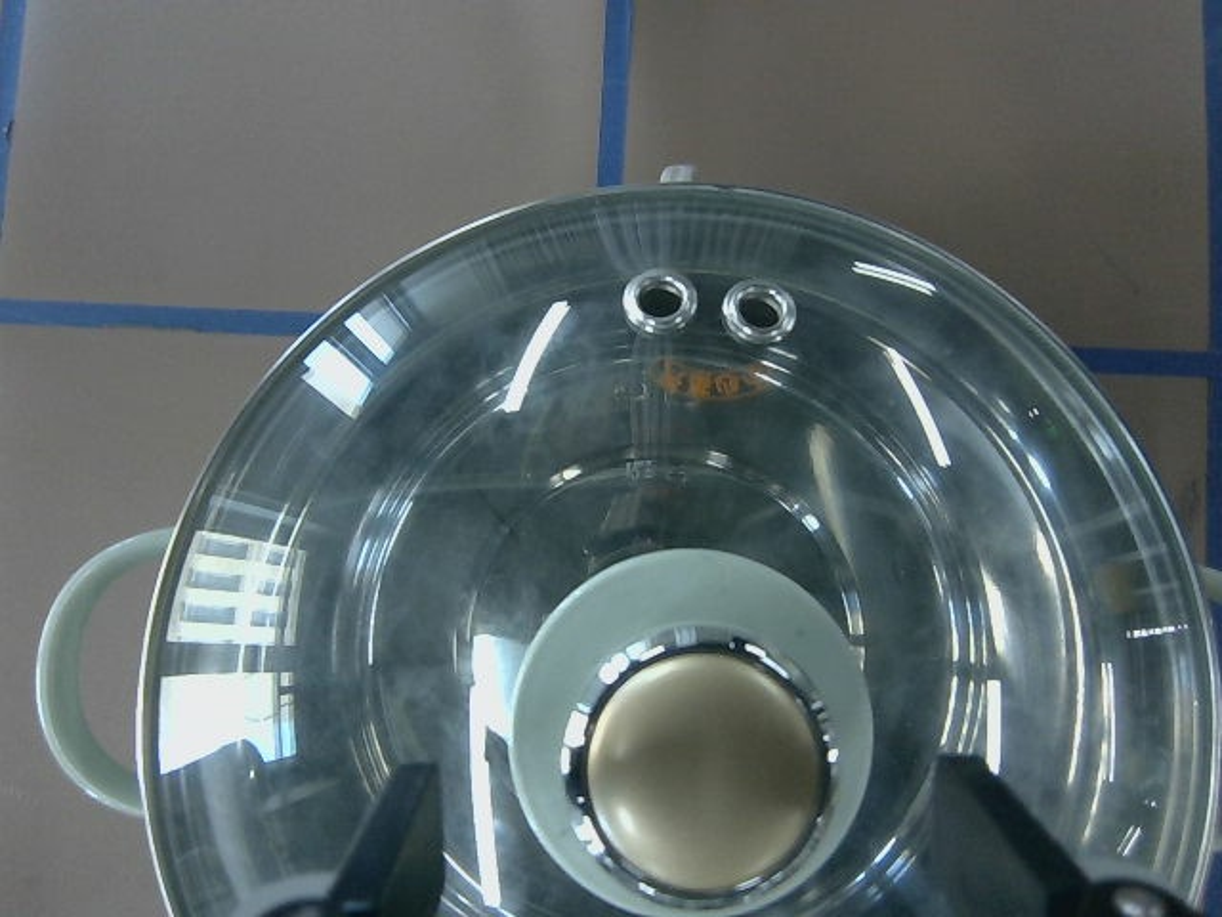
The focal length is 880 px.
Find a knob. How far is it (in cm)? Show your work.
Position in the image: (707, 763)
Endpoints: (605, 694), (799, 850)
Span in pixels = √((799 − 605)² + (850 − 694)²) = 249 px
True span ≈ 3.9 cm
Depth = focal length × true span / span in pixels = 880 × 3.9 / 249 = 13.8 cm
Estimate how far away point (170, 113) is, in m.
0.348
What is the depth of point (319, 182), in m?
0.346
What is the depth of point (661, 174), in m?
0.342
